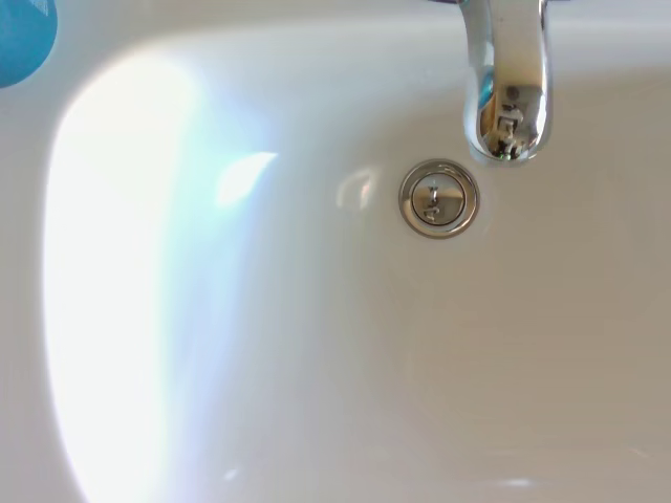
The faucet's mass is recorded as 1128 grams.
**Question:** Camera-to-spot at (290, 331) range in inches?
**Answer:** 16.4 in

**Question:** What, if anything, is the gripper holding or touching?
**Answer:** No gripper is visible in the photo, and nothing is seen being held.

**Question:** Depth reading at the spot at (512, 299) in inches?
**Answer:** 16.5 in

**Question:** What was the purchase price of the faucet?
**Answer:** Cannot be determined from the photo.

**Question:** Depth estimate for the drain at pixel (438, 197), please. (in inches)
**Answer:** 16.7 in

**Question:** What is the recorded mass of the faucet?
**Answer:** The recorded mass of the faucet is 1128 grams.

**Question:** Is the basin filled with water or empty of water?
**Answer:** Empty of water.

